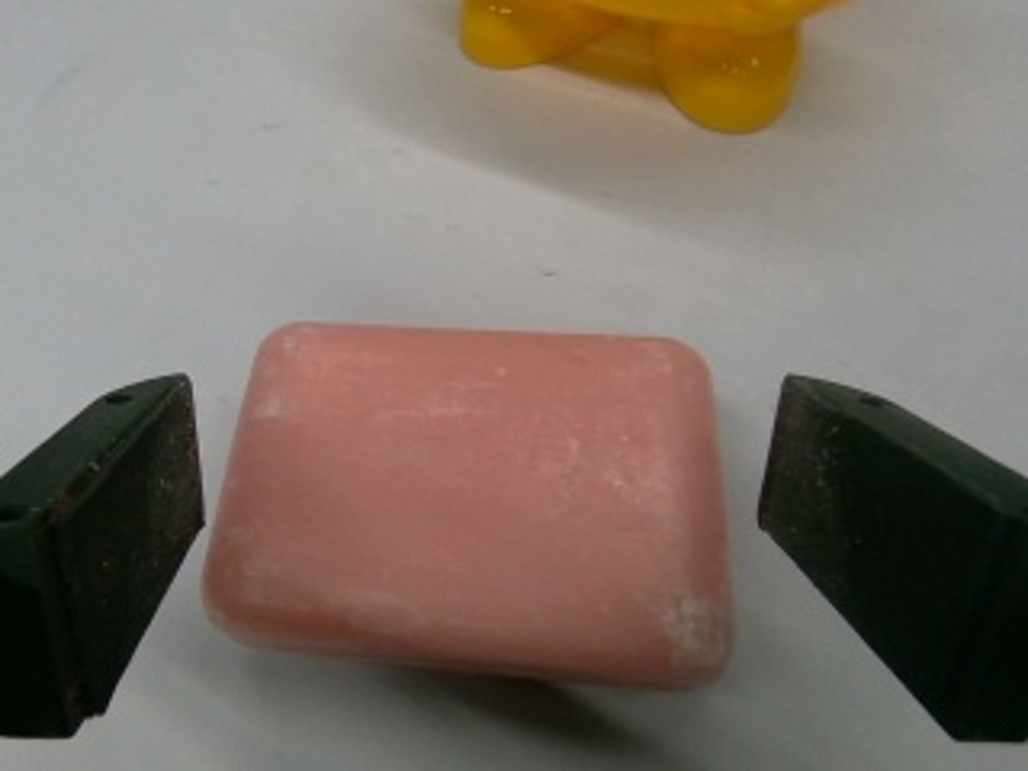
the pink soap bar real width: 6.8 centimeters.
